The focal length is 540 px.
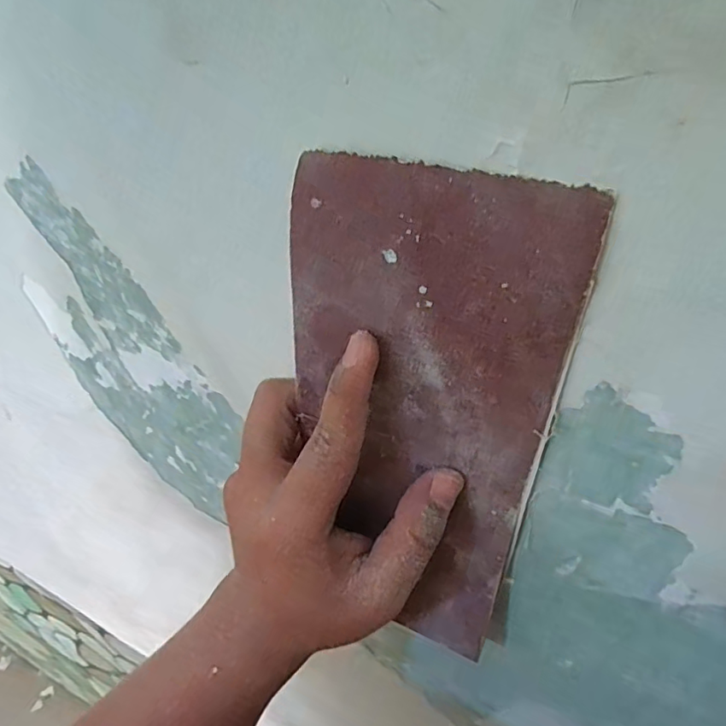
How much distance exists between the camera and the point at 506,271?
0.554ft

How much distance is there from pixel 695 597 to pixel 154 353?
0.286 meters

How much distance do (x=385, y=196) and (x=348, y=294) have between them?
1.47 inches

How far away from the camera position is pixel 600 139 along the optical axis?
0.143 metres

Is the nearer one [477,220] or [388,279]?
[477,220]

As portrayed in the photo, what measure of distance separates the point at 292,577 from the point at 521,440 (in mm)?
108

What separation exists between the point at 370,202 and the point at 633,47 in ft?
0.264

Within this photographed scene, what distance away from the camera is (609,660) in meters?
0.273

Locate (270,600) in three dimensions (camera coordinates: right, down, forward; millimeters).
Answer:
(-40, 103, 236)

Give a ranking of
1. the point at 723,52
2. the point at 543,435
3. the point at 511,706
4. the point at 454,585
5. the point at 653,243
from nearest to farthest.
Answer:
the point at 723,52, the point at 653,243, the point at 543,435, the point at 454,585, the point at 511,706

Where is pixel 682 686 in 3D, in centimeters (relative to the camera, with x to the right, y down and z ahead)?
(15.1, 15.3, 25.6)

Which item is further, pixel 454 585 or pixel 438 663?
pixel 438 663

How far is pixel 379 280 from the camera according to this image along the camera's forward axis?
0.612 ft

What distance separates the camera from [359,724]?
2.537 ft

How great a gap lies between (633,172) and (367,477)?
162 millimetres

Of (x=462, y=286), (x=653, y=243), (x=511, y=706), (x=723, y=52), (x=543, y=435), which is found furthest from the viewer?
(x=511, y=706)

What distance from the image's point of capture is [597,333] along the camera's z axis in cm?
17.5

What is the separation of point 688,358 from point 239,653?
0.227 m

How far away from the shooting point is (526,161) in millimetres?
154

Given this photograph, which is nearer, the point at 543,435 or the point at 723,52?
the point at 723,52

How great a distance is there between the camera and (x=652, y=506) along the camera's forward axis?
20.6 cm

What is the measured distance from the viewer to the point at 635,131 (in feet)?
0.451

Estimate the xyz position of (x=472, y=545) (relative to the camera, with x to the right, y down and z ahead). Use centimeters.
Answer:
(5.1, 8.5, 25.3)
